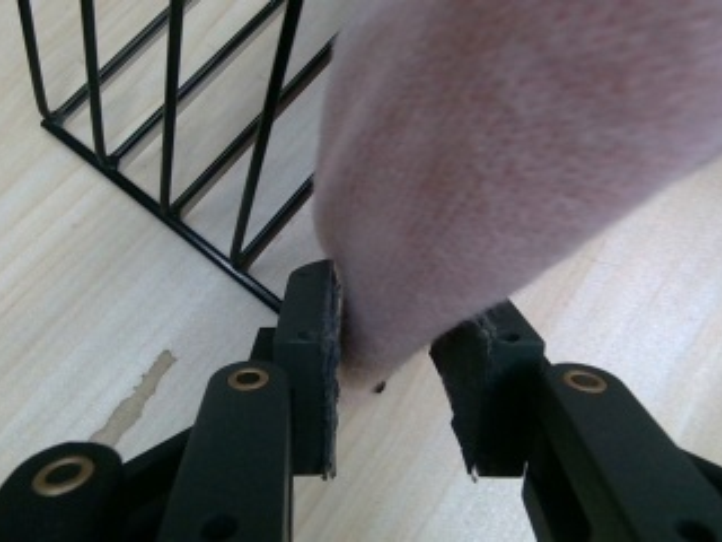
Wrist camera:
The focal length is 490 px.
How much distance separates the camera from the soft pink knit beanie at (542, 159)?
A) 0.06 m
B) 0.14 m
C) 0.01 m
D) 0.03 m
A)

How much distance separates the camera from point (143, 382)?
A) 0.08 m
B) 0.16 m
B)

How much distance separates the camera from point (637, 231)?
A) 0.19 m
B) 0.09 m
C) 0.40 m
A)

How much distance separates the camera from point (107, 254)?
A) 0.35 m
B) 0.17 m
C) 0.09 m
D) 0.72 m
B)

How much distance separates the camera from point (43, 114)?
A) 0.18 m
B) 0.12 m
A)

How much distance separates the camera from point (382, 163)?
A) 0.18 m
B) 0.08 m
B)

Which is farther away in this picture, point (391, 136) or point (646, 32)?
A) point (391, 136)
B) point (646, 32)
A)

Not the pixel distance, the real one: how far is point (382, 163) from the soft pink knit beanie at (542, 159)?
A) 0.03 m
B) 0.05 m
A)

